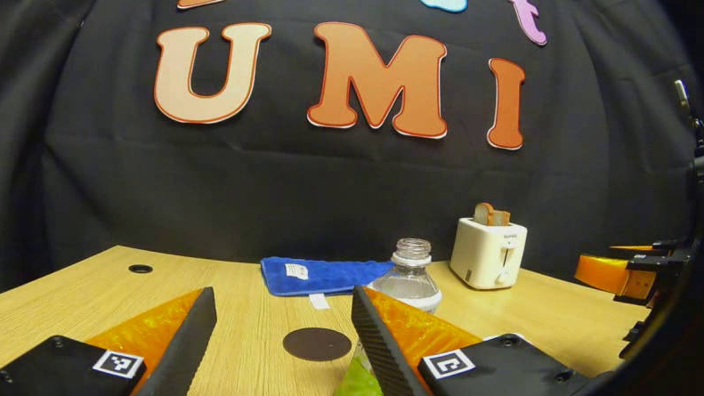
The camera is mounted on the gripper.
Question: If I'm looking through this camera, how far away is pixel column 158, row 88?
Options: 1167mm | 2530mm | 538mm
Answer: 538mm

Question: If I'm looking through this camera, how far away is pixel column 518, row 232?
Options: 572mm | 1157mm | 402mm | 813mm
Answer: 572mm

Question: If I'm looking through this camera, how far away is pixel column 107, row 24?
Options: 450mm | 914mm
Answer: 450mm

